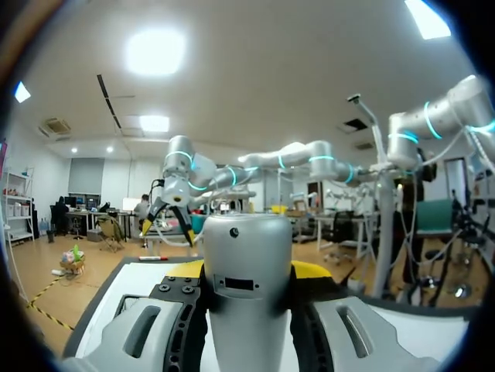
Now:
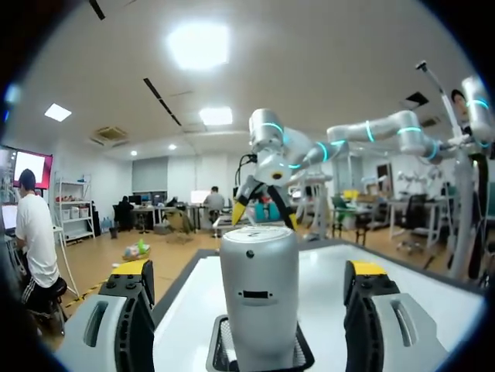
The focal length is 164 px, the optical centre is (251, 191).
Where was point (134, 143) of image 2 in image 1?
[76, 140]
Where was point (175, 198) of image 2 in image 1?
[107, 204]
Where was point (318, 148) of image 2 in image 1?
[228, 173]
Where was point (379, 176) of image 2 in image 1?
[309, 192]
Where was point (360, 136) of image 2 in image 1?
[272, 163]
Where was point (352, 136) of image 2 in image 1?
[265, 163]
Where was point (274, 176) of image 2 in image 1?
[175, 199]
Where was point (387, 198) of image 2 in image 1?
[315, 213]
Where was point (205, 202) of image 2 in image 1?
[135, 210]
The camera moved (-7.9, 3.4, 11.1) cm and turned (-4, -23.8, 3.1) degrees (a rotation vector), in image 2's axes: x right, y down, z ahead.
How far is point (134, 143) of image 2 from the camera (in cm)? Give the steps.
Match in image 1: (76, 140)
Lens distortion: too large to triangulate
Depth: about 360.4 cm
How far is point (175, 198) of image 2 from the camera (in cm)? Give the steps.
Match in image 1: (107, 204)
Lens distortion: too large to triangulate
Depth: about 454.1 cm
